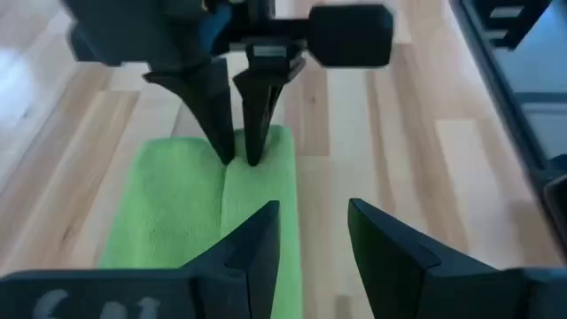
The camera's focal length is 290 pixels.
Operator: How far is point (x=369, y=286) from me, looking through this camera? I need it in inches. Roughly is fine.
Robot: 3 inches.
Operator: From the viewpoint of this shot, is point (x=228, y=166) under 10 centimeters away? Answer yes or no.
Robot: No.
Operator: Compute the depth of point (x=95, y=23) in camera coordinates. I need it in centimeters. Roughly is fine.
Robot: 12 centimeters.
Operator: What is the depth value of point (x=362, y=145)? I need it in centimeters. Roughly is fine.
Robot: 22 centimeters.
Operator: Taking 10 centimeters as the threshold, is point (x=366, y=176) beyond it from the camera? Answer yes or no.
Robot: Yes.
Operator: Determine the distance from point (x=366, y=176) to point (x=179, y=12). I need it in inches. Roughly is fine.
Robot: 6 inches.
